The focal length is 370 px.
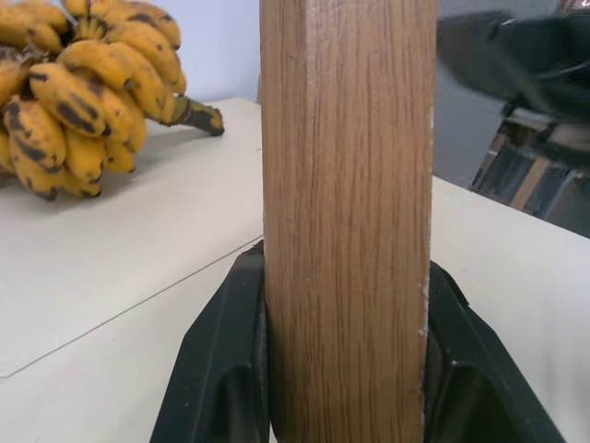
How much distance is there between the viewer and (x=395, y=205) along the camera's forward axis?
6.4 centimetres

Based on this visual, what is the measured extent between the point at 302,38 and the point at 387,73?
1.6 centimetres

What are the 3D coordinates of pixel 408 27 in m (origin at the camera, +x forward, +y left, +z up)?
(0.064, -0.020, 0.034)

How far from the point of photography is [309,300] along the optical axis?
0.211ft

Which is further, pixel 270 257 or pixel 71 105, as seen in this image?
pixel 71 105

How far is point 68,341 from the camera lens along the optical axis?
0.764 ft

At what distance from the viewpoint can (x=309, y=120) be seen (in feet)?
0.210

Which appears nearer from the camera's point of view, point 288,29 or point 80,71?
point 288,29

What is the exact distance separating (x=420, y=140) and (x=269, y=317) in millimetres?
43

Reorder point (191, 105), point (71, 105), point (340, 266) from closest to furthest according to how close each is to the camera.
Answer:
point (340, 266) < point (71, 105) < point (191, 105)

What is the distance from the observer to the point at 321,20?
0.063 m

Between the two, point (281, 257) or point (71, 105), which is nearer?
point (281, 257)

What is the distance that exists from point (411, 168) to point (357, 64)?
2.1 centimetres

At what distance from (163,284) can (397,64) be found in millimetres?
268

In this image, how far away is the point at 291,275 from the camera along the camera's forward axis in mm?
66

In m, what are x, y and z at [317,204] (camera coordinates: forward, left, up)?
(0.064, -0.004, 0.003)

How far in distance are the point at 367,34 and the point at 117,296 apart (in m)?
0.268

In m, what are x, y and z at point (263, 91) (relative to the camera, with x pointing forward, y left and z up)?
(0.074, 0.006, 0.027)

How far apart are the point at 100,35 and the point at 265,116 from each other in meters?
0.373

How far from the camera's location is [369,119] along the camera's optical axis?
6.3cm

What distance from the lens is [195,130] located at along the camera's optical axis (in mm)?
564

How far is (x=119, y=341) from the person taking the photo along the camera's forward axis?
241 millimetres

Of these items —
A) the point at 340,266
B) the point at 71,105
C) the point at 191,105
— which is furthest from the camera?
the point at 191,105
